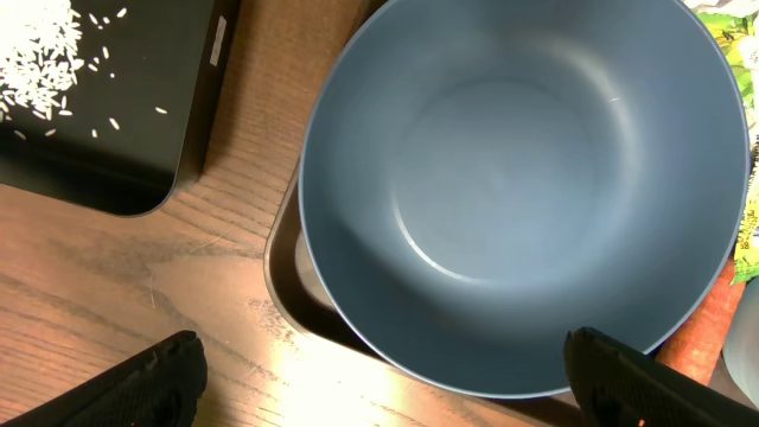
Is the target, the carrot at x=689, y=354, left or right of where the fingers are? right
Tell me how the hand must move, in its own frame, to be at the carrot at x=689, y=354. 17.4 cm to the right, 9.3 cm down and 8.9 cm forward.
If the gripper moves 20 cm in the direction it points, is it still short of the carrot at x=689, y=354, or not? Nope.
